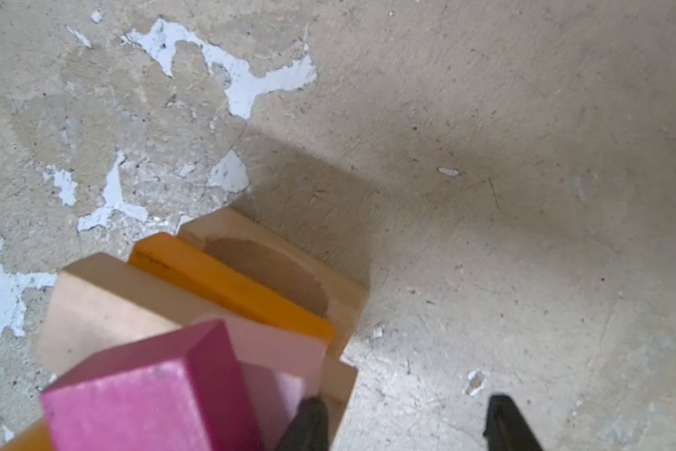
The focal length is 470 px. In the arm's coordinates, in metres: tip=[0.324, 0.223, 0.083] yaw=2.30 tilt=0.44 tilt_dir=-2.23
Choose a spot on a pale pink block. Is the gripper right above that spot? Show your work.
Pale pink block: at (279, 349)
Spot straight below the gripper: (416, 306)
Error right in the image ≈ -0.025 m
Error up in the image ≈ 0.014 m (measured parallel to the ground, though from here the point appears below the landing spot)
Image right, in the arm's axes = (cos(yaw), sin(yaw)) = (cos(2.30), sin(2.30)) = (-0.666, 0.746)
Image up, in the arm's axes = (-sin(yaw), cos(yaw)) = (-0.746, -0.666)
Move = error right × image right + error up × image up = -0.025 × (-0.666, 0.746) + 0.014 × (-0.746, -0.666) = (0.006, -0.028) m
Goal = tip + move = (0.324, 0.223) + (0.006, -0.028) = (0.330, 0.195) m
Distance to move = √(0.006² + (-0.028)²) = 0.029 m
Lined up (within 0.02 m)? 0.029 ≥ 0.02, so no
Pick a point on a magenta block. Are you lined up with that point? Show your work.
Magenta block: at (148, 438)
Spot straight below the gripper: (416, 306)
Error right in the image ≈ -0.040 m
Error up in the image ≈ 0.008 m (measured parallel to the ground, though from here the point appears below the landing spot)
Image right, in the arm's axes = (cos(yaw), sin(yaw)) = (cos(2.30), sin(2.30)) = (-0.666, 0.746)
Image up, in the arm's axes = (-sin(yaw), cos(yaw)) = (-0.746, -0.666)
Move = error right × image right + error up × image up = -0.040 × (-0.666, 0.746) + 0.008 × (-0.746, -0.666) = (0.021, -0.035) m
Goal = tip + move = (0.324, 0.223) + (0.021, -0.035) = (0.345, 0.188) m
Distance to move = √(0.021² + (-0.035)²) = 0.041 m
Lined up (within 0.02 m)? 0.041 ≥ 0.02, so no
